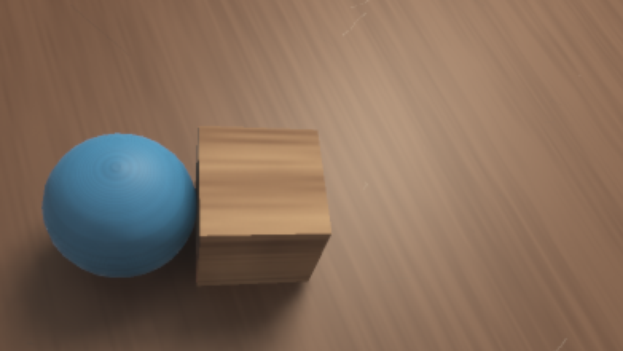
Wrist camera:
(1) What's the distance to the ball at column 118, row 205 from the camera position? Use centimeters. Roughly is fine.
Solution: 15
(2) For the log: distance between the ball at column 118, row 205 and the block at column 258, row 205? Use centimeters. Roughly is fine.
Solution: 3
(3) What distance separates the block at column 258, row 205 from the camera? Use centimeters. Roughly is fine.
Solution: 16
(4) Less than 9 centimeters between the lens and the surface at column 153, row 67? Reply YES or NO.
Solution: NO.
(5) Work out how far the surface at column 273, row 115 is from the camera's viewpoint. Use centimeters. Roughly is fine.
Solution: 22
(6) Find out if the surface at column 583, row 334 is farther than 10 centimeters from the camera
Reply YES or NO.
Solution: YES.
